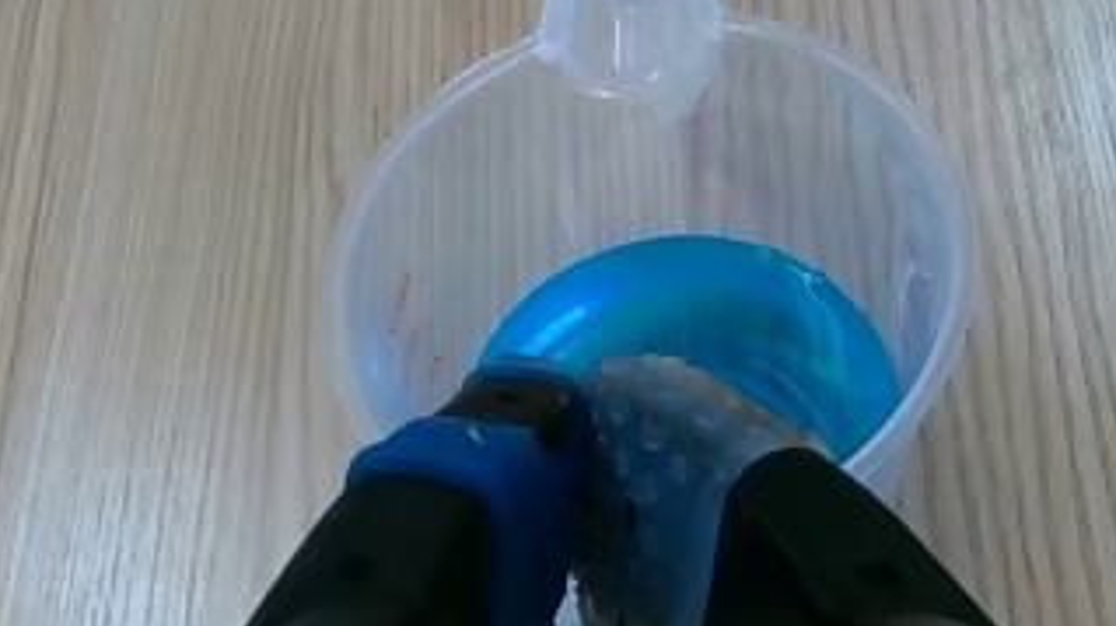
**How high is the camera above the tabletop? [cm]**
25.3 centimeters

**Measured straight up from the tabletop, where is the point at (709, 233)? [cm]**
5.1 centimeters

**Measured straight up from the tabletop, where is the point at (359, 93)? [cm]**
0.0 centimeters

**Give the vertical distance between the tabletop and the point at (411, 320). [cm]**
7.2 centimeters

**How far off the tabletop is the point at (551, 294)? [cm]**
5.4 centimeters

